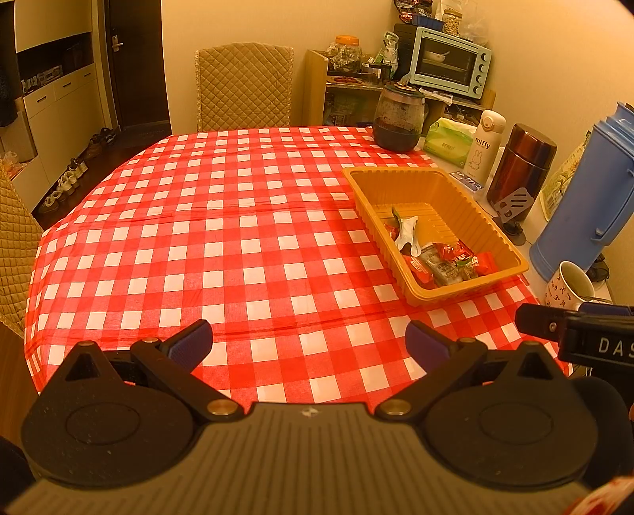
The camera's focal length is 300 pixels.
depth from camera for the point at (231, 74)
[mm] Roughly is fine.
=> 1084 millimeters
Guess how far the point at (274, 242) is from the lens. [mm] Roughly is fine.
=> 432 millimeters
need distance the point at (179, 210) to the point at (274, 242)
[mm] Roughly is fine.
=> 180 millimeters
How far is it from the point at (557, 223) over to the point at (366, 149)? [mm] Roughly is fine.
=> 470 millimeters
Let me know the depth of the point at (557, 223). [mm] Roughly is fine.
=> 385 millimeters
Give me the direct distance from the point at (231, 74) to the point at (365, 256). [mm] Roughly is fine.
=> 1093 millimeters
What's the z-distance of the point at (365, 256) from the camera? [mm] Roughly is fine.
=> 425 millimeters
